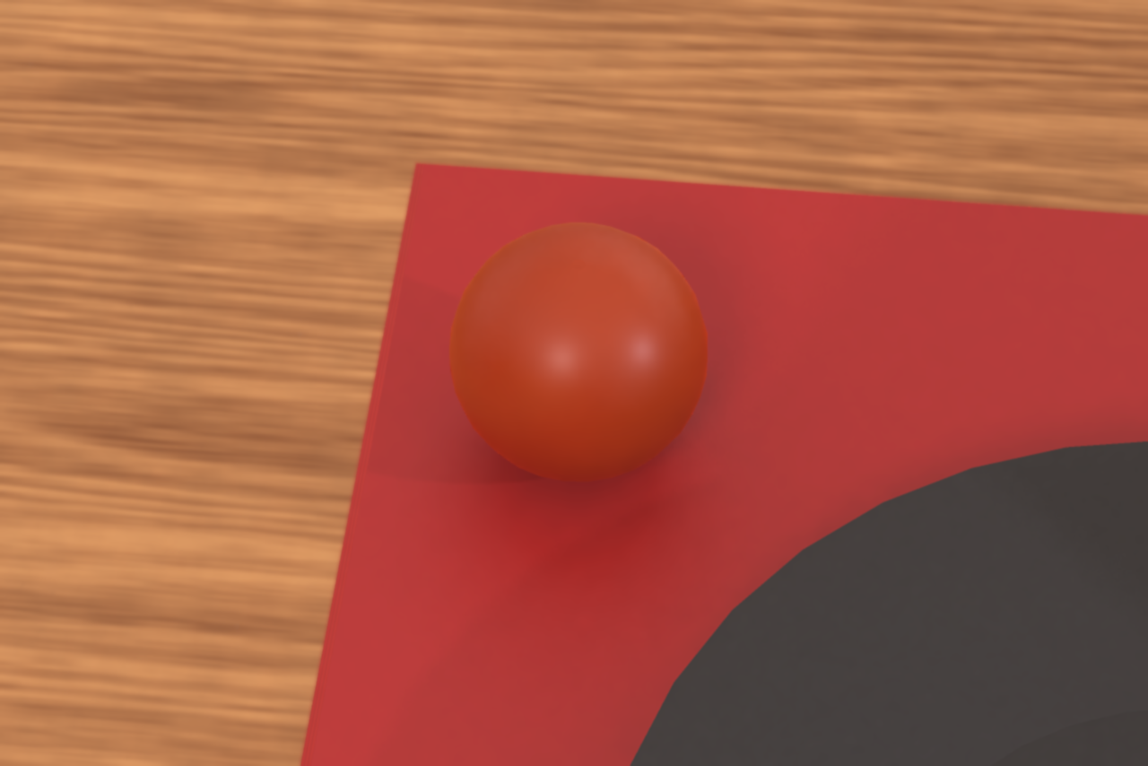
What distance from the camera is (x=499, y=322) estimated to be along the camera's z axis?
0.413m

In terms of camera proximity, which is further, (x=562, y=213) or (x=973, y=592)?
(x=562, y=213)

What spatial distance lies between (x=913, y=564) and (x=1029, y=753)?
0.032m

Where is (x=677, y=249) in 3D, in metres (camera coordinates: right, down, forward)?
(0.017, -0.022, 0.470)

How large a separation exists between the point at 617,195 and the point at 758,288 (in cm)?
3.1

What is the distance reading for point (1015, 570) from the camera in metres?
0.410

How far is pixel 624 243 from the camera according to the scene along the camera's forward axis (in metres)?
0.420

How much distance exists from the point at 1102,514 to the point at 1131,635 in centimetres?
1.8

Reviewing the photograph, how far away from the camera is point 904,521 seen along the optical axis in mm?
409

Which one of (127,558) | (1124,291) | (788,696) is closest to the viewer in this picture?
(788,696)

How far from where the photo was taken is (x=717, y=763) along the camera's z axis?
38.6 cm

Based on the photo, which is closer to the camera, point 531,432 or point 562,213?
point 531,432

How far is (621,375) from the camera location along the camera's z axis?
16.16 inches

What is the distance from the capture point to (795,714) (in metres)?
0.393

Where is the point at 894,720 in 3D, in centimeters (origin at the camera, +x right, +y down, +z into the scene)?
(4.6, 4.8, 39.8)

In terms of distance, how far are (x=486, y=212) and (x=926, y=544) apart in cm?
10.8

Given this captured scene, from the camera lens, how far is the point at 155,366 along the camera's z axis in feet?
4.680

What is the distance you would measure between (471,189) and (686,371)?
0.253 feet

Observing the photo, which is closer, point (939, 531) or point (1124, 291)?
point (939, 531)

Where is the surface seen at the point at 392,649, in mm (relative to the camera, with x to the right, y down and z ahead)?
(-27, 40, 418)

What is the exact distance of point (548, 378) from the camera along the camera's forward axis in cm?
41.0

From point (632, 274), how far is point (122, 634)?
942 mm

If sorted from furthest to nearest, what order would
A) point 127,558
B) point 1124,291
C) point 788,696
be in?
point 127,558
point 1124,291
point 788,696
